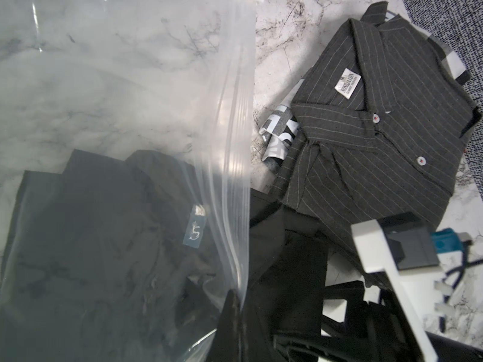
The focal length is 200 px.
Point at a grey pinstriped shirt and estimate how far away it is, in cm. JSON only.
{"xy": [360, 170], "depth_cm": 24.1}
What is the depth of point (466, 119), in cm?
28.4
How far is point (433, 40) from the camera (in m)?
0.290
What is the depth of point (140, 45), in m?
0.212
